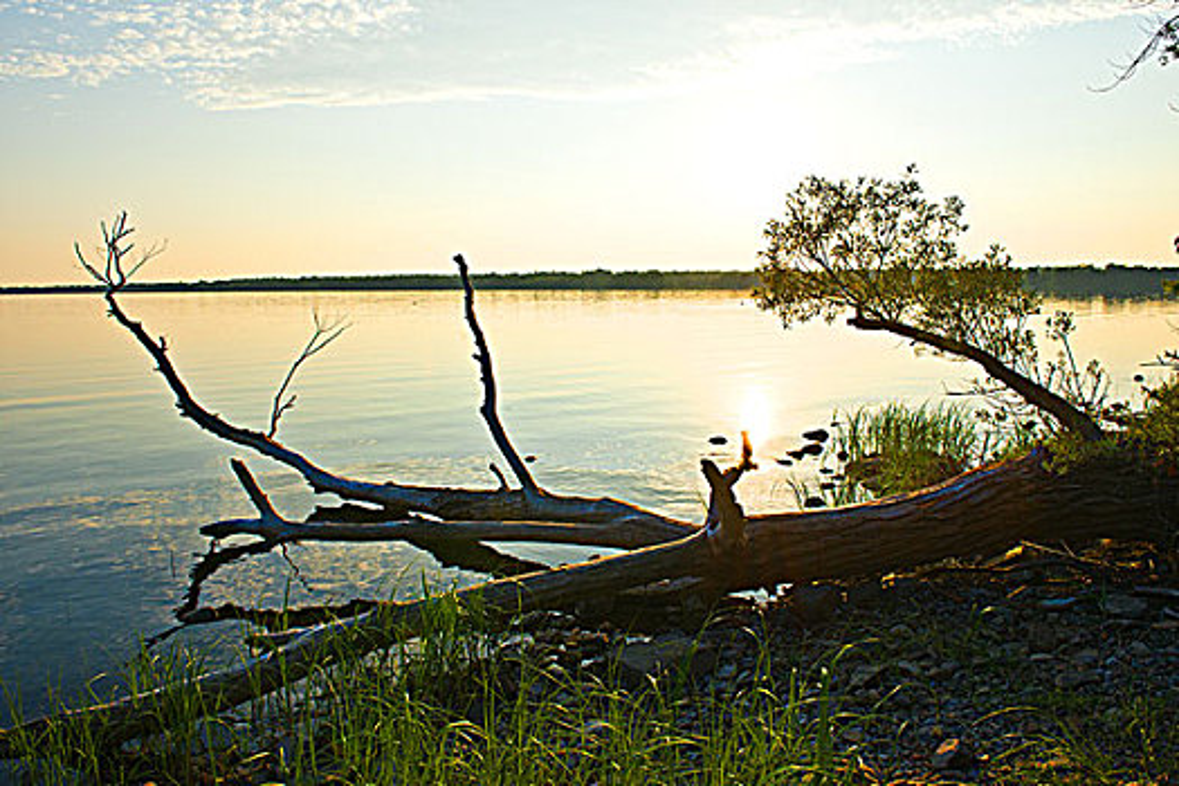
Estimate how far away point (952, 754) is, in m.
5.40
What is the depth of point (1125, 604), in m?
7.38
